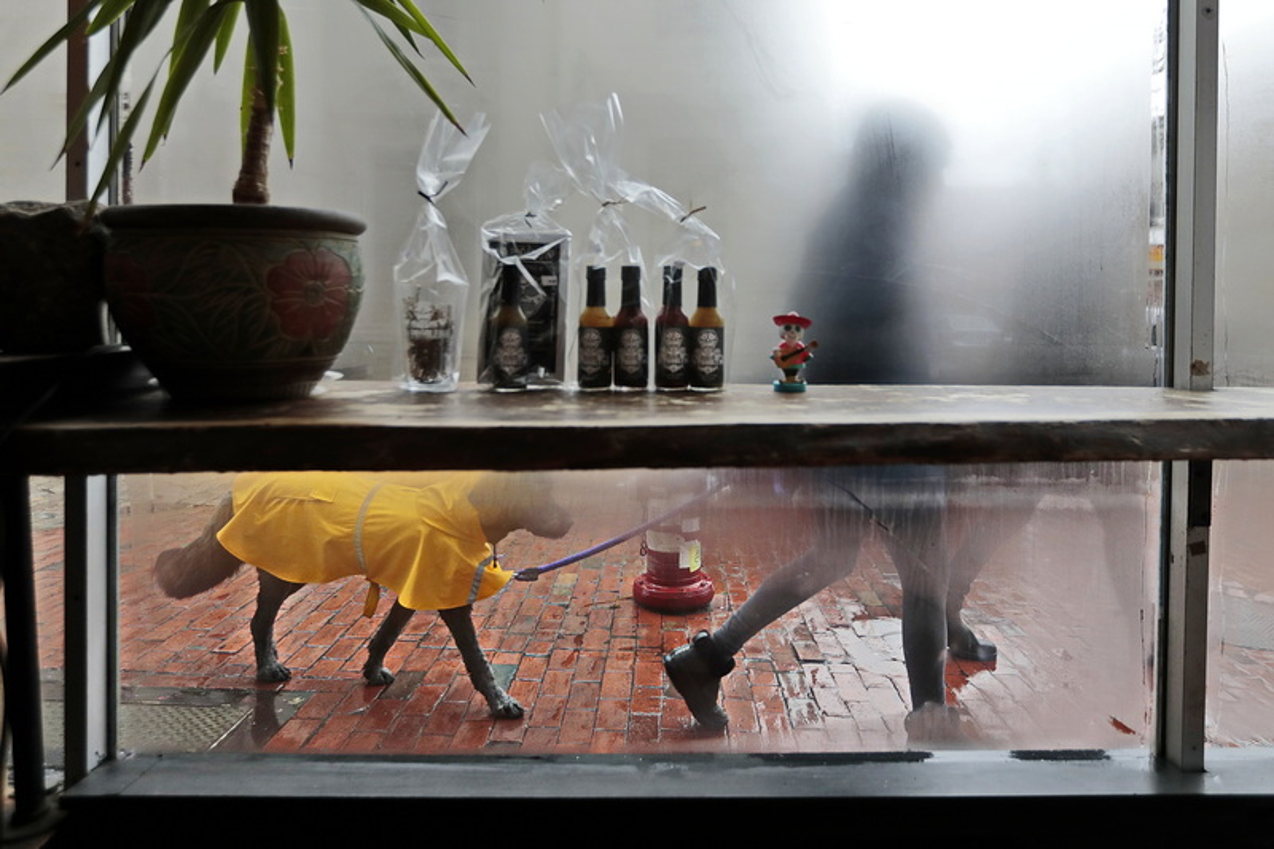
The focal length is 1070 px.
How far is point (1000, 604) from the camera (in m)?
1.743
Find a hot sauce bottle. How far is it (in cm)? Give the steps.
Location: (671, 336)
Edges: (671, 389), (672, 265)
Size in the image = √((672 - 671)² + (389 - 265)²) = 124 px
True size ≈ 16.7 cm
Depth = focal length · true size / size in the image = 1070 · 16.7 / 124 = 144.1 cm
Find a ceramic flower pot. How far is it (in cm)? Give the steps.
Location: (234, 297)
Edges: (104, 284), (355, 306)
Size in the image = √((355 - 104)² + (306 - 284)²) = 252 px
True size ≈ 28.5 cm
Depth = focal length · true size / size in the image = 1070 · 28.5 / 252 = 121.0 cm
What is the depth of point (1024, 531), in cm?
170.2
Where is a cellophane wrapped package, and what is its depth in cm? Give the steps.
Location: (615, 199)
Edges: (586, 104), (640, 387)
Size in the image = √((640 - 586)² + (387 - 104)²) = 288 px
True size ≈ 41.0 cm
Depth = focal length · true size / size in the image = 1070 · 41.0 / 288 = 152.3 cm
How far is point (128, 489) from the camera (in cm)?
161.6
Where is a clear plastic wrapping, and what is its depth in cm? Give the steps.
Location: (626, 257)
Edges: (582, 104), (690, 387)
Size in the image = √((690 - 582)² + (387 - 104)²) = 303 px
True size ≈ 43.0 cm
Depth = focal length · true size / size in the image = 1070 · 43.0 / 303 = 151.8 cm
